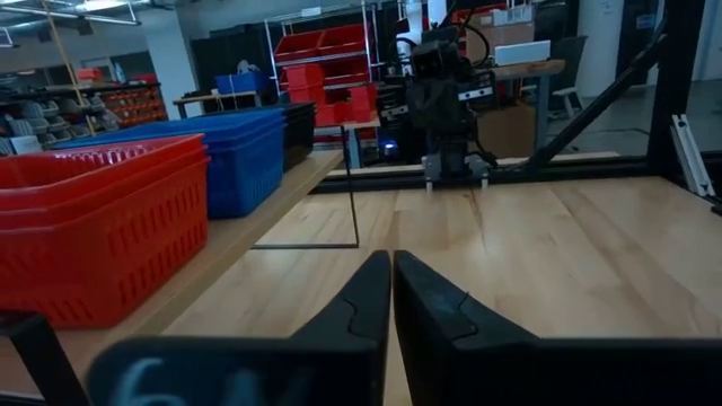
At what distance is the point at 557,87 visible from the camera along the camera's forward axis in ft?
11.601

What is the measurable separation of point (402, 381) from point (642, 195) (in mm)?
544

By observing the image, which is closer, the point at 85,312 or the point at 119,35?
the point at 85,312

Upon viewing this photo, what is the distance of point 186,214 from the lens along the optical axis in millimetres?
223

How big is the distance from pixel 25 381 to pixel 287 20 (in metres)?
5.474

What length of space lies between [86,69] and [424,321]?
6.158m

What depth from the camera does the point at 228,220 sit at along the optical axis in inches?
11.25

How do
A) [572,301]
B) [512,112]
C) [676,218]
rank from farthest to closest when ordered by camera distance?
1. [512,112]
2. [676,218]
3. [572,301]

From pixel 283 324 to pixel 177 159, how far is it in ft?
0.787

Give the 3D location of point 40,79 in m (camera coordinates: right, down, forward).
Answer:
(-3.998, -1.576, 4.469)

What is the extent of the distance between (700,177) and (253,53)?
5385 mm

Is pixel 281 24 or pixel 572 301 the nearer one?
pixel 572 301

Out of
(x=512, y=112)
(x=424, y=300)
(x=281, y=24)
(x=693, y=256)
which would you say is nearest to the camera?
(x=424, y=300)

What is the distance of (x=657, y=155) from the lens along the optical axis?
2.162ft

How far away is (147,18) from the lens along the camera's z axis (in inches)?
198.64

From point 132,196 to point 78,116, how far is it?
195.87 inches

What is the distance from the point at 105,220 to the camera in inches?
6.31

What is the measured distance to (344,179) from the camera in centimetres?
84.0

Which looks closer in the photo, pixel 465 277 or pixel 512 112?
pixel 465 277

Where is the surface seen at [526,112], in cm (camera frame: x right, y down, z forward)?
(102.6, -59.7, 229.0)

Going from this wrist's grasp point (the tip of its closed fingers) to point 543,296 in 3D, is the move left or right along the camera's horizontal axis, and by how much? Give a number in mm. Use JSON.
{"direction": "right", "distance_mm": 182}

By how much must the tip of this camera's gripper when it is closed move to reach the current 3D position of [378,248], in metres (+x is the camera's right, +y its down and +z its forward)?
(0.012, 0.042, 0.426)

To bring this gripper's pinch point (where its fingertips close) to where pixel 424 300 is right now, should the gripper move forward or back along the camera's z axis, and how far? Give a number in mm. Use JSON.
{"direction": "back", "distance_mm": 35}

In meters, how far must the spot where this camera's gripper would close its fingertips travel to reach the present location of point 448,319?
0.044

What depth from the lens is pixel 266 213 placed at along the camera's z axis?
29.4 cm

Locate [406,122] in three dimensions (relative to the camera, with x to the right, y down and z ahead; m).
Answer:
(0.071, -0.138, 0.597)

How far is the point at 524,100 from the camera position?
2.426 metres
